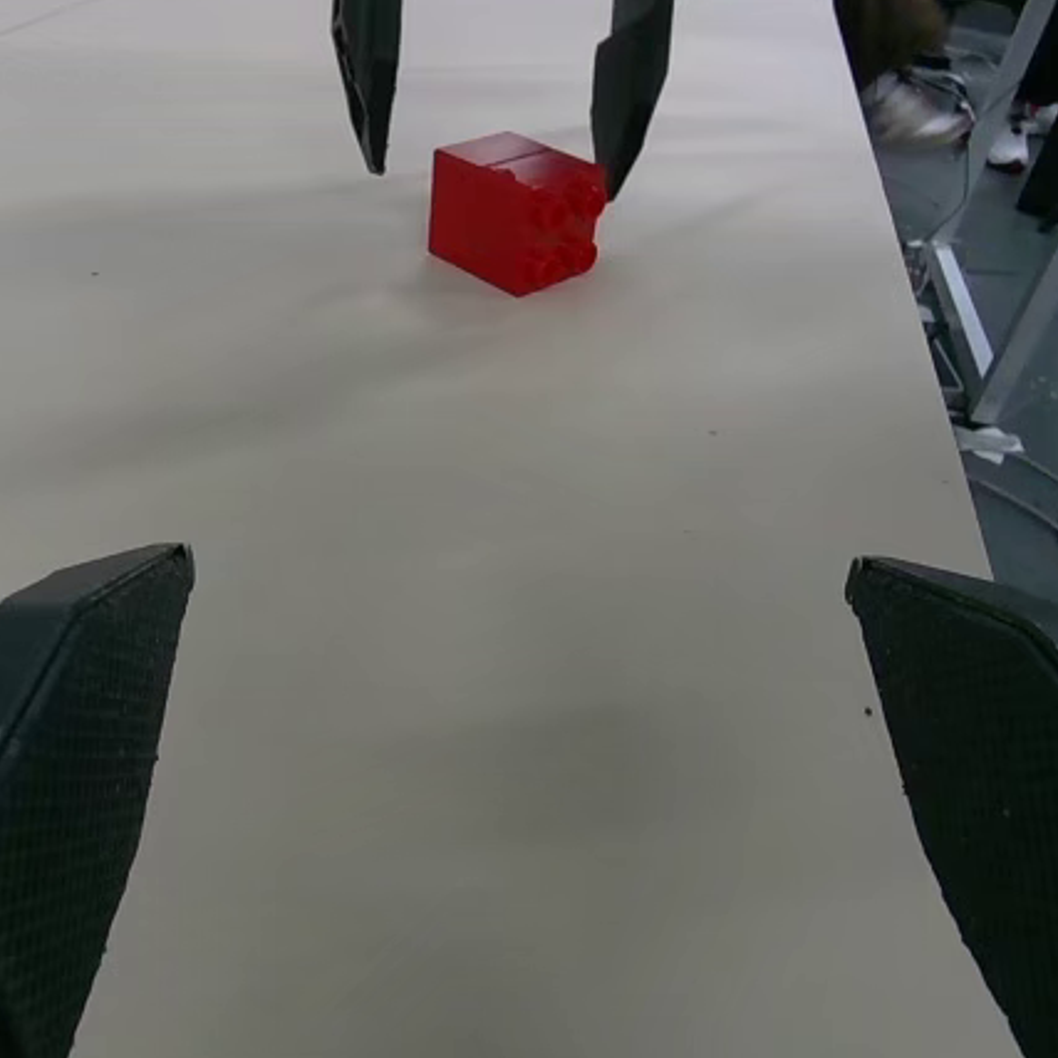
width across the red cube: 1.9 inches
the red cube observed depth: 10.5 inches
